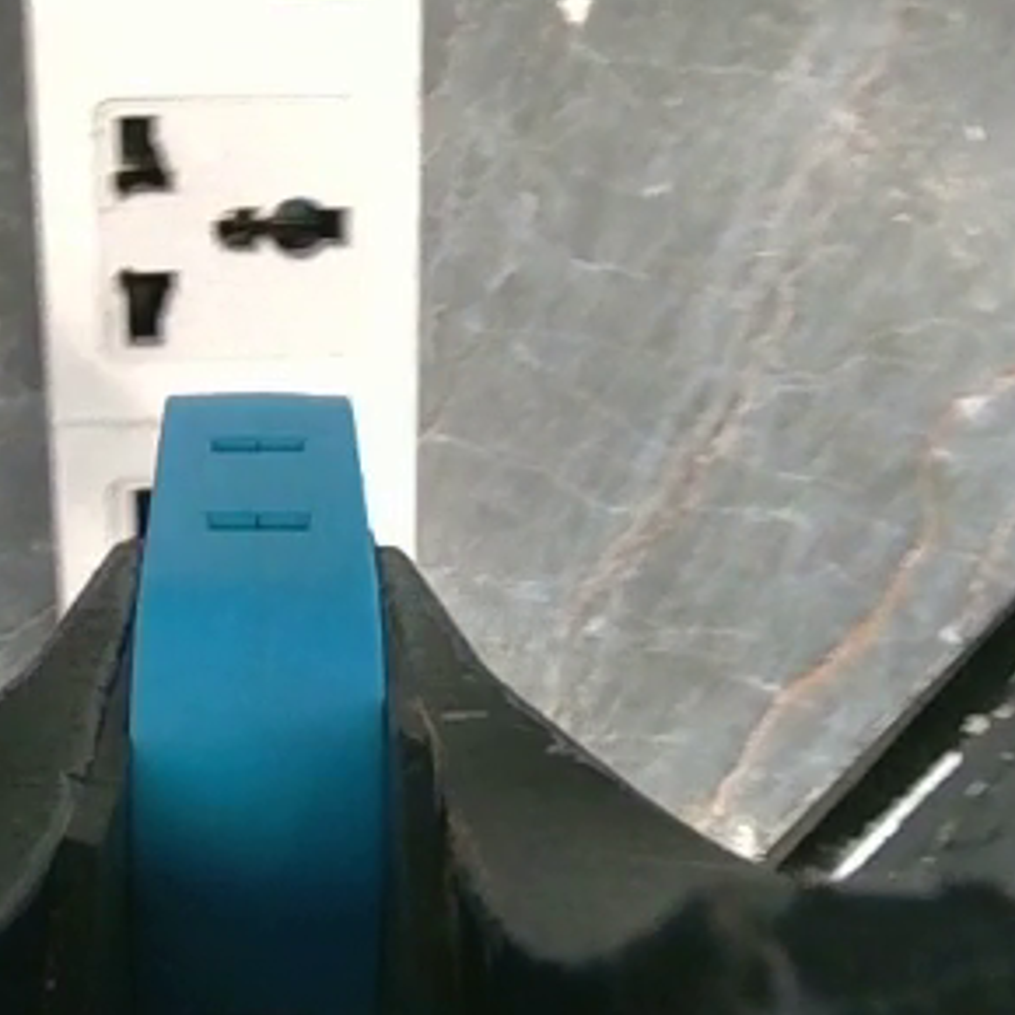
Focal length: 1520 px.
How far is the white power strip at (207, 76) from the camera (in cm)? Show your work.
Actual span ≈ 4.8 cm
Edge pixels: (29, 81), (417, 71)
Span in pixels = sqrt((417 - 29)^2 + (81 - 71)^2) = 388 px
Depth = focal length * actual span / span in pixels = 1520 * 4.8 / 388 = 18.8 cm
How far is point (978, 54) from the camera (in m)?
0.23
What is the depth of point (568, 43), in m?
0.22
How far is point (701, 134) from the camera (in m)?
0.23
